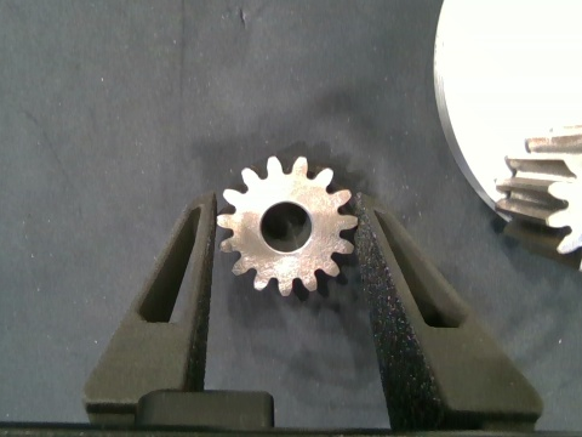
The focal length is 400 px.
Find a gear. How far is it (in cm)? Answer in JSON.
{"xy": [287, 223], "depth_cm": 13.6}
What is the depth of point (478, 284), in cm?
14.3
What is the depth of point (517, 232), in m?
0.124
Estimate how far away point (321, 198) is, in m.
0.122
